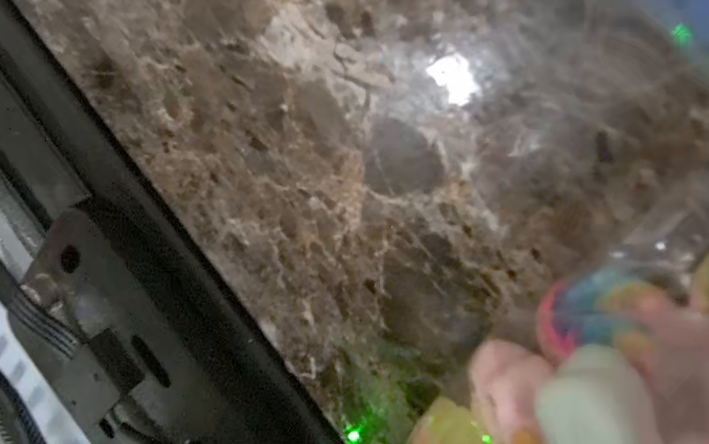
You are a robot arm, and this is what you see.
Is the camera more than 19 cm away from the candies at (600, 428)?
Nope.
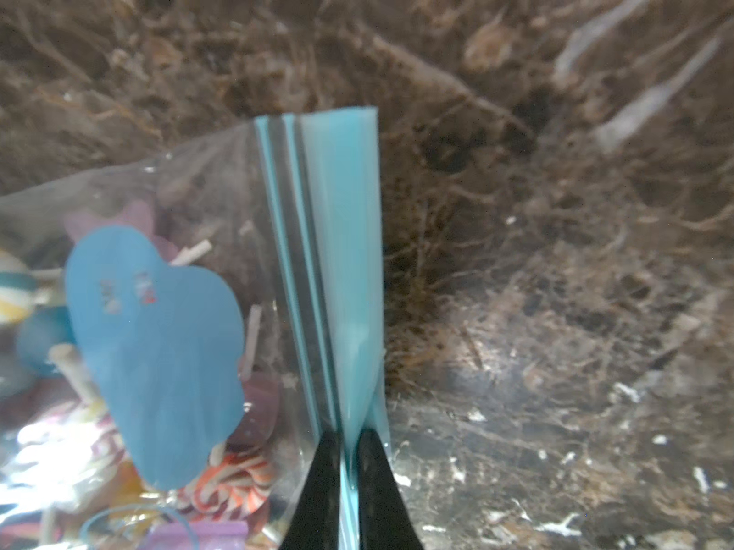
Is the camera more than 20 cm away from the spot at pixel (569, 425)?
Nope.
